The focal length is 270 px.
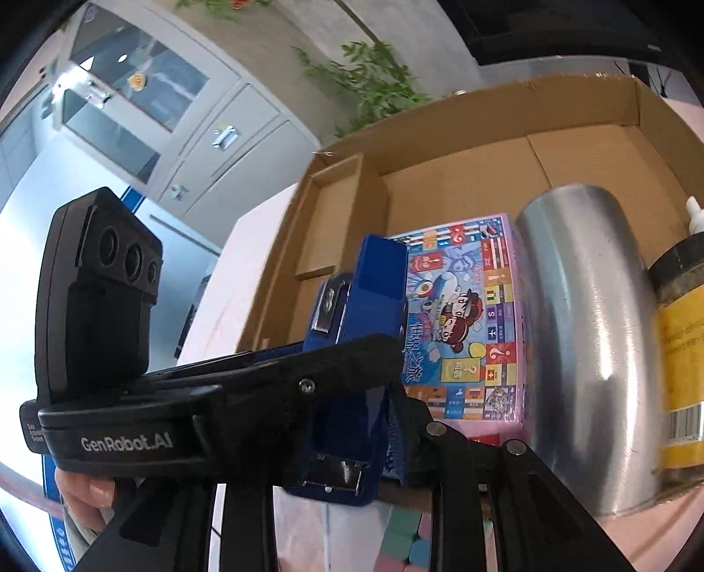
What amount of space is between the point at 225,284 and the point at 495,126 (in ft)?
1.763

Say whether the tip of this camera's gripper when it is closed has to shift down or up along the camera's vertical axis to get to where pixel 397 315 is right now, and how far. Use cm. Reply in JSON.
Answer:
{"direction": "up", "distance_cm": 3.2}

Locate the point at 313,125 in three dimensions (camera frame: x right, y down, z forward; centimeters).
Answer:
(-11.5, -52.0, 64.9)

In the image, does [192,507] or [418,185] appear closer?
[192,507]

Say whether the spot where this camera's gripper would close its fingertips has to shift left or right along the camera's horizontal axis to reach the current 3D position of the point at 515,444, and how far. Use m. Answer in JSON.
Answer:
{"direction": "right", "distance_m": 0.048}

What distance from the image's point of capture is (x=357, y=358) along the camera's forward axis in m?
0.079

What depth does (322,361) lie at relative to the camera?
0.076 metres

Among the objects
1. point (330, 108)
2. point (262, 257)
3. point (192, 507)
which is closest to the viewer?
point (192, 507)

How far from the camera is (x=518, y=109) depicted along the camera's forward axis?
22.6 centimetres

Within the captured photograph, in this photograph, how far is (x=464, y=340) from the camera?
5.87 inches

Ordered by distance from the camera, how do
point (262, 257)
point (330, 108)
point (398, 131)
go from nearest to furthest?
point (398, 131) → point (262, 257) → point (330, 108)

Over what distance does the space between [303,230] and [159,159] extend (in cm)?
90.1

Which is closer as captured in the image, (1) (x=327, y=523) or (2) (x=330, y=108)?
(1) (x=327, y=523)

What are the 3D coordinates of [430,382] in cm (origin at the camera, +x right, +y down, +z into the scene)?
(4.5, 4.5, 14.8)

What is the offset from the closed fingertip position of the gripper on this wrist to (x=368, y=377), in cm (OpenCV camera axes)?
(0.4, -1.4, -4.8)

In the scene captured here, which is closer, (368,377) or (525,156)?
(368,377)

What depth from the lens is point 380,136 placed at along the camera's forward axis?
318mm

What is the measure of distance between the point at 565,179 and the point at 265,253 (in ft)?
1.538

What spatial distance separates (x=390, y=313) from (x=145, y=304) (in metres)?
0.110

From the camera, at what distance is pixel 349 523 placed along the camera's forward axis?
7.10 inches

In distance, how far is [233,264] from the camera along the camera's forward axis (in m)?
0.525

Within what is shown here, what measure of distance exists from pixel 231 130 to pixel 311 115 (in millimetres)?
245

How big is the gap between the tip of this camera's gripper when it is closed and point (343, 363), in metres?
0.055

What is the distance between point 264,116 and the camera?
585 mm

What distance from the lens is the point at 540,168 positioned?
214mm

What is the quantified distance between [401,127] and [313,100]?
1.847 feet

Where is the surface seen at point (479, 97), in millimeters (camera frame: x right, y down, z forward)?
(157, -259, 233)
